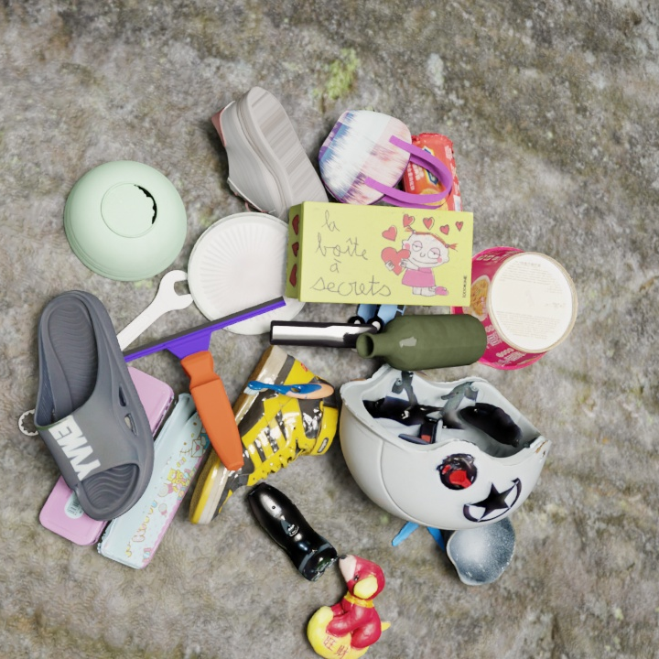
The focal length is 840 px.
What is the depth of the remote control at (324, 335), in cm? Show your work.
Opposite edges: (270, 330), (378, 331)
True size across the view: about 13.5 cm
Size in pixels = sqrt((378 - 270)^2 + (331 - 330)^2) = 108 px
Distance from the camera = focal length * true size / size in pixels = 840 * 13.5 / 108 = 105.0 cm
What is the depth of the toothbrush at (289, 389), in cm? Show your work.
Opposite edges: (246, 388), (333, 391)
True size across the view: about 10.3 cm
Size in pixels = sqrt((333 - 246)^2 + (391 - 388)^2) = 87 px
Distance from the camera = focal length * true size / size in pixels = 840 * 10.3 / 87 = 99.4 cm
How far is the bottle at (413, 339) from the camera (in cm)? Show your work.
Opposite edges: (355, 342), (486, 342)
True size across the view: about 16.6 cm
Size in pixels = 486 - 355 = 131 px
Distance from the camera = focal length * true size / size in pixels = 840 * 16.6 / 131 = 106.4 cm
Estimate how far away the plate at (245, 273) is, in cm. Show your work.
Opposite edges: (248, 212), (248, 335)
True size across the view: about 15.5 cm
Size in pixels = 335 - 212 = 123 px
Distance from the camera = focal length * true size / size in pixels = 840 * 15.5 / 123 = 105.9 cm
